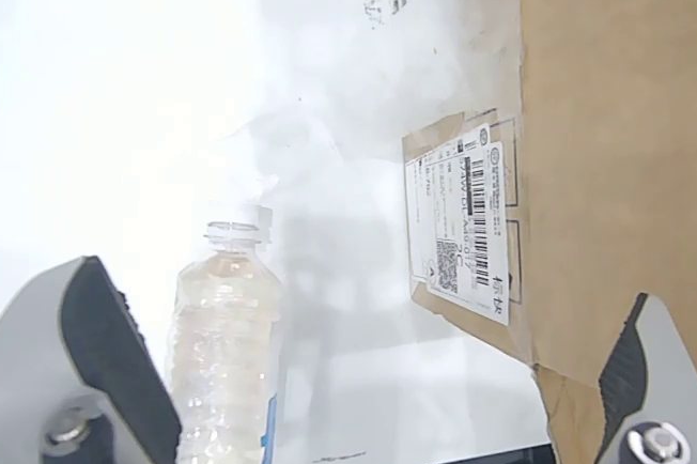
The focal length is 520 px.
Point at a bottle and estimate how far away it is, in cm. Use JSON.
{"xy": [222, 369], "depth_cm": 33.2}
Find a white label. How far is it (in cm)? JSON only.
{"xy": [455, 200], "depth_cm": 26.2}
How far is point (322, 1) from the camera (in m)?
0.373
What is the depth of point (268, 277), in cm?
34.3
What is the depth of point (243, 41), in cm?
36.3
